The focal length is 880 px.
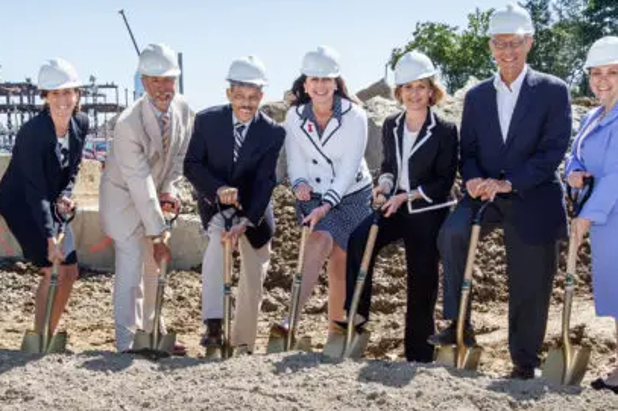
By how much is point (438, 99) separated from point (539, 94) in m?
0.63

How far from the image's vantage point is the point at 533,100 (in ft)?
15.4

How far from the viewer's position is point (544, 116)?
471 cm

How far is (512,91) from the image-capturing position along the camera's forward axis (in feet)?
15.7

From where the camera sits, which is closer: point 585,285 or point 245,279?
point 245,279

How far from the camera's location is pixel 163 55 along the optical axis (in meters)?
5.07

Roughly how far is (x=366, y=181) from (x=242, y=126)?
0.83m

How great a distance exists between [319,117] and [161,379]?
1783 millimetres

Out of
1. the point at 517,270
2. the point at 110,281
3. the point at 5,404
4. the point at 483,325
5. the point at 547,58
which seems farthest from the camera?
the point at 547,58

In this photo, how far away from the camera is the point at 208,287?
17.3ft

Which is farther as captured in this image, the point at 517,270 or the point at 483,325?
the point at 483,325

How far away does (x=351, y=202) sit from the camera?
5.25m

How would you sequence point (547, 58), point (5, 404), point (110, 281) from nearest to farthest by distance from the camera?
1. point (5, 404)
2. point (110, 281)
3. point (547, 58)

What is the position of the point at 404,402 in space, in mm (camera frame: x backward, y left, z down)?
(-3957, -422, 872)

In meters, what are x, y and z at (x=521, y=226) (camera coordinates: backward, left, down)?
(-4.74, -1.13, 0.11)

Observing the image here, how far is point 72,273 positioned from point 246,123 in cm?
142

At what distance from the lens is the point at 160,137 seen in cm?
526

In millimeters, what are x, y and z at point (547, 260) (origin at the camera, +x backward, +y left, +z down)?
(-4763, -1267, 289)

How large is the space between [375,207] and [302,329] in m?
2.65

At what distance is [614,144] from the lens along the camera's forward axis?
442 centimetres

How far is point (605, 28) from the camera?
49195mm

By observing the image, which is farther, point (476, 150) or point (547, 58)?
point (547, 58)

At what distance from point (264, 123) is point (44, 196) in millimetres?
1355
